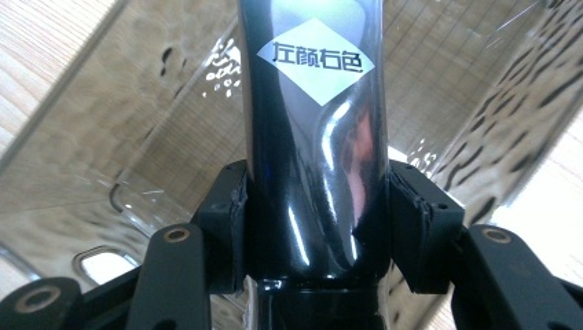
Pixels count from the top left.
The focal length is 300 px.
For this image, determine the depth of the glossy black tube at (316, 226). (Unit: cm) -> ~7.5 centimeters.
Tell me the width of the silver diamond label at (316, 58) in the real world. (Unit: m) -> ~0.021 meters.
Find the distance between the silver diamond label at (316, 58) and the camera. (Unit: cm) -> ~7.7 centimeters.
